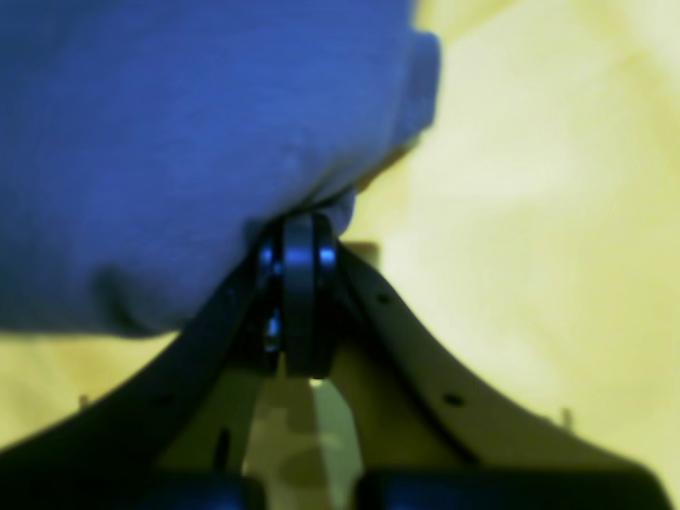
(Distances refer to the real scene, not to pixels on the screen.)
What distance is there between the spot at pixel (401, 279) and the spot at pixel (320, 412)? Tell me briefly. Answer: Roughly 5.9 centimeters in a straight line.
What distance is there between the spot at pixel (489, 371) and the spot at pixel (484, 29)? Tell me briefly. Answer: About 11.7 centimeters.
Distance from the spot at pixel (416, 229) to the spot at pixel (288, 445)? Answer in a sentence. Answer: That's roughly 9.6 centimeters.
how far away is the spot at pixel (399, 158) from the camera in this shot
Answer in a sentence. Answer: It's roughly 13.6 centimeters from the lens.
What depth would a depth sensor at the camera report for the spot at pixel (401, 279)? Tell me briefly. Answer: Somewhere near 14.1 centimeters.
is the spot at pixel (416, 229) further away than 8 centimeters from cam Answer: yes
